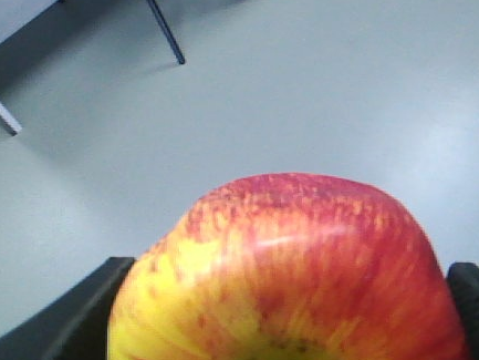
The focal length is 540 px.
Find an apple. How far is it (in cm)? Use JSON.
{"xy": [290, 318], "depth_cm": 8.3}
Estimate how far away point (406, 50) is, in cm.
149.8
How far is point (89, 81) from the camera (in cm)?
152.9
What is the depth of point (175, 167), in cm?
135.7
